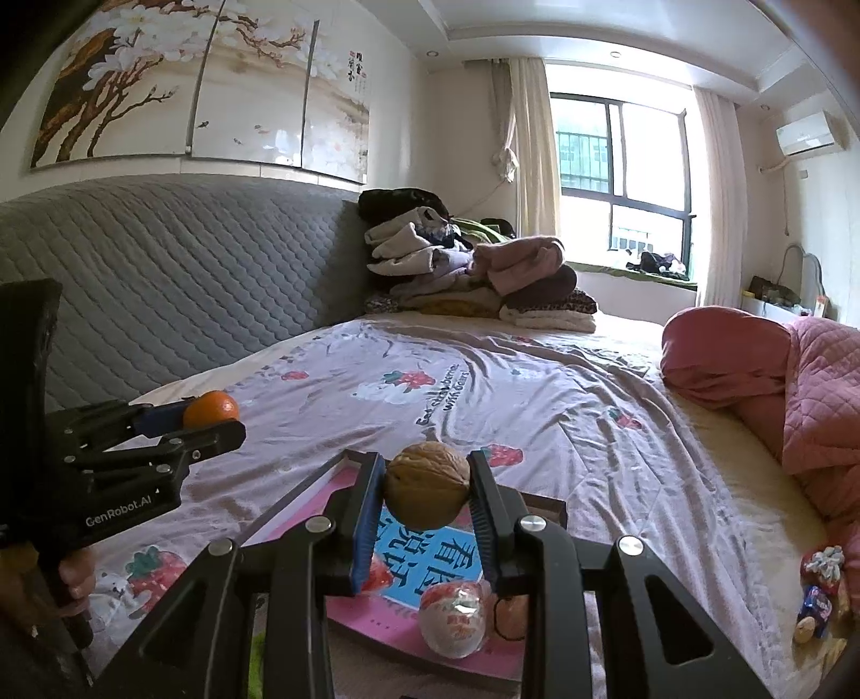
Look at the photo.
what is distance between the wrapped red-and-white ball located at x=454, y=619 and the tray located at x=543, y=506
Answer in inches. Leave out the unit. 7.7
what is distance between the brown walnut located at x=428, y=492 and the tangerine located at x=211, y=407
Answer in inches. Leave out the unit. 5.6
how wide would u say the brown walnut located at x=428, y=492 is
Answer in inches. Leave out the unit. 1.1
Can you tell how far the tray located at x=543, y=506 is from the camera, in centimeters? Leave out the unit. 34.6
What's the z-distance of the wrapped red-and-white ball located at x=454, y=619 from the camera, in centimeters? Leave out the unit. 19.0
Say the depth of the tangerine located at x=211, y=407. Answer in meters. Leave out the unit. 0.162
